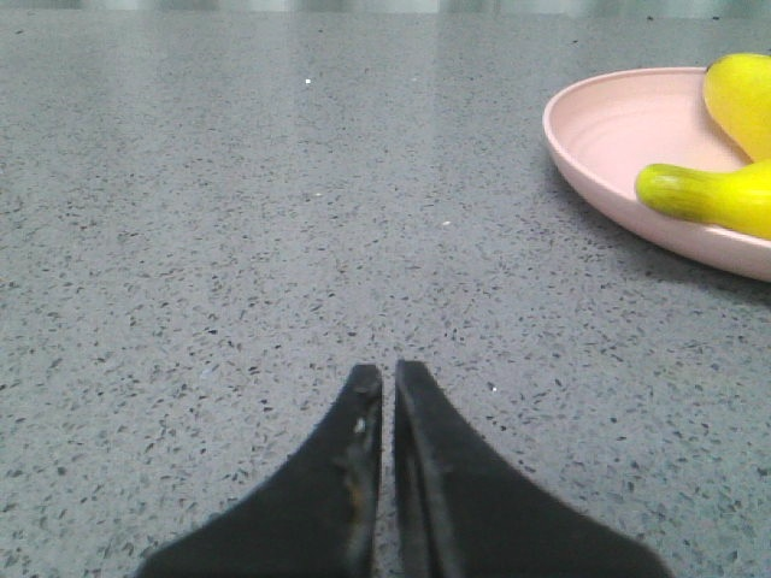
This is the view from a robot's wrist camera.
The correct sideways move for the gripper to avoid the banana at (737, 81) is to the left.
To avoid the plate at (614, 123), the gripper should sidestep left.
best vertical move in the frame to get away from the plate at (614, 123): down
